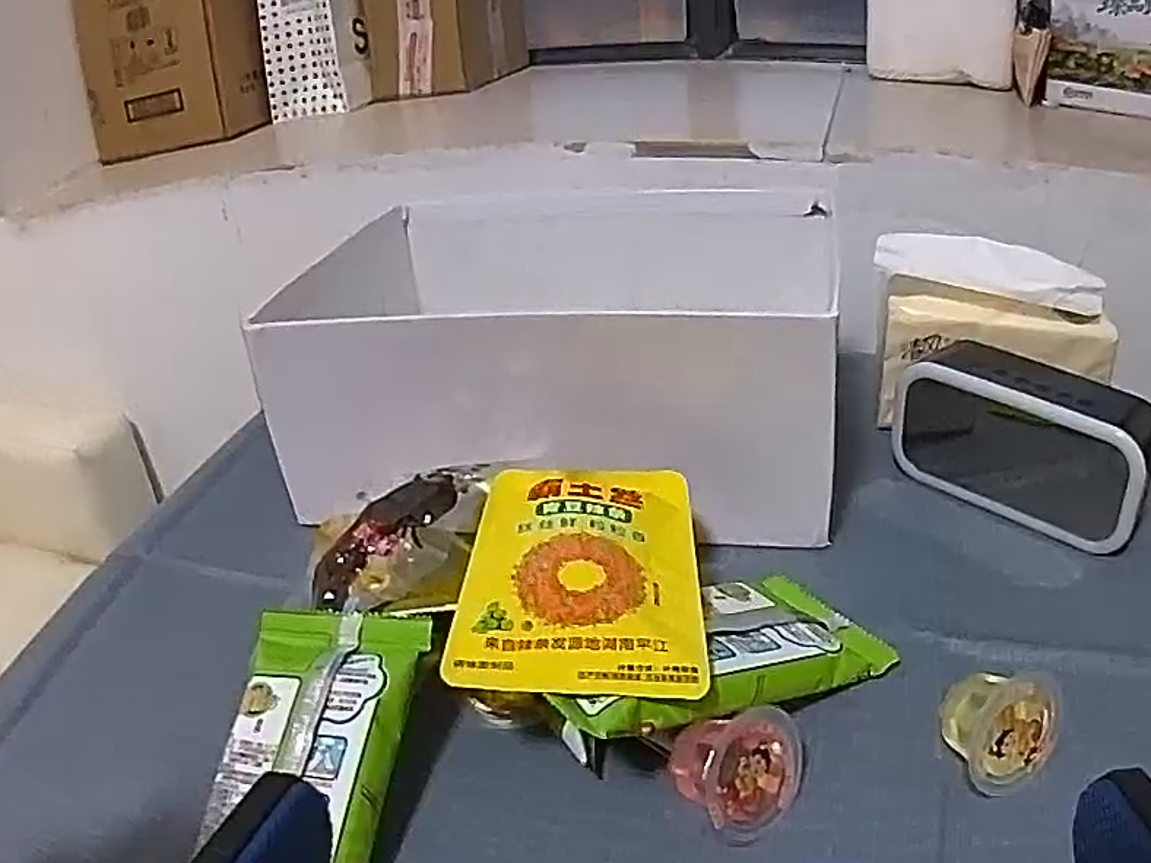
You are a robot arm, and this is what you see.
Suppose the green packet at <332, 682> gets packed so it sits right over the yellow packet at <583, 583>. In the photo, does the green packet at <332, 682> move left or right?
(a) right
(b) left
Answer: a
If this camera image were flipped horizontally once, which side of the yellow packet at <583, 583> would the green packet at <332, 682> be on: left or right?
(a) left
(b) right
Answer: b
